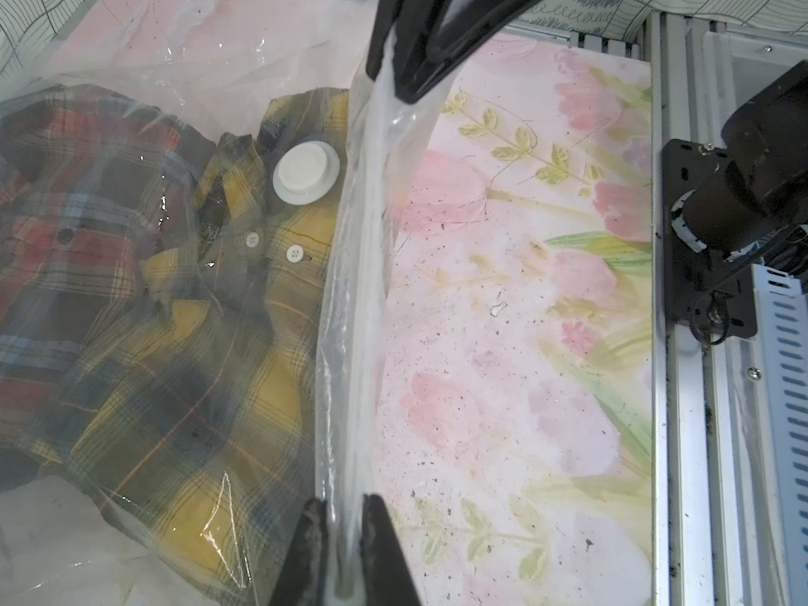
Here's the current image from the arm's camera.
Of the red plaid shirt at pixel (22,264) and the white valve cap, the manipulator's fingertips sit nearer to the white valve cap.
